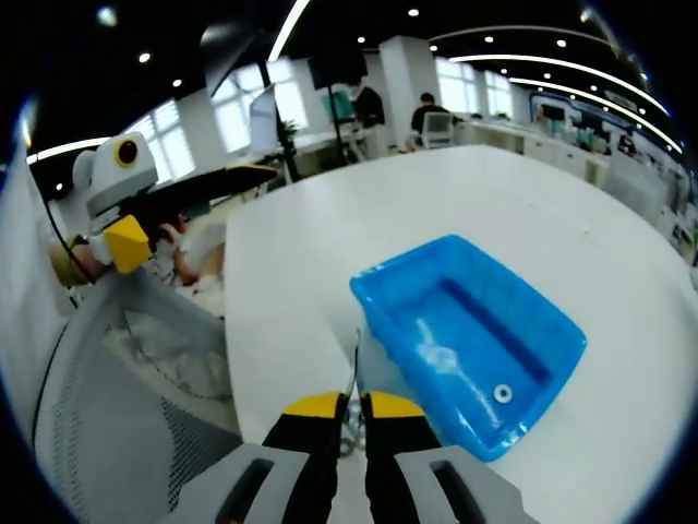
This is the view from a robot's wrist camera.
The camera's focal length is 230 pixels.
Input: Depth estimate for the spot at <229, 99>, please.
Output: 256.3 centimetres
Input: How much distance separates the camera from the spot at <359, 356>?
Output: 19.6 centimetres
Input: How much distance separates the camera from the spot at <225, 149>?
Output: 304.9 centimetres
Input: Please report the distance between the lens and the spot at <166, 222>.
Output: 17.2 centimetres
